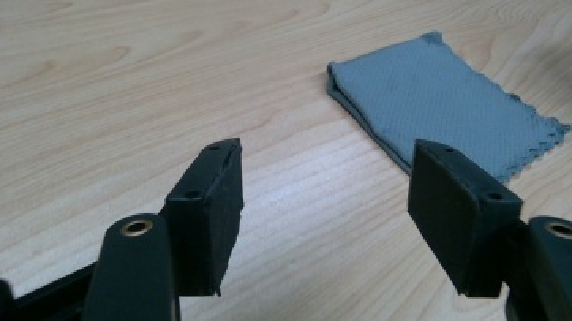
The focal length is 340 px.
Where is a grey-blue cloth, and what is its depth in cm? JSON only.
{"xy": [408, 89], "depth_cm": 23.9}
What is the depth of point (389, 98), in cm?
22.6
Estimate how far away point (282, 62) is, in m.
0.24
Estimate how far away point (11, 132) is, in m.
0.17
